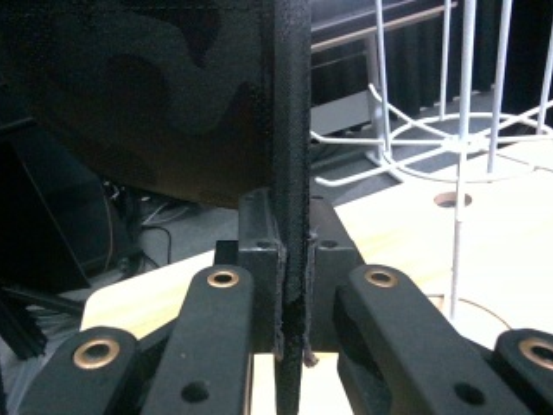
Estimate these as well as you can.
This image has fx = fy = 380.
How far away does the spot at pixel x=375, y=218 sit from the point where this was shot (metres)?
0.56 meters.
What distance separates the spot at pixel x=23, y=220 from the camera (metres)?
1.34 meters.
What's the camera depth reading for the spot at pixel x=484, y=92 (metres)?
2.40 meters.
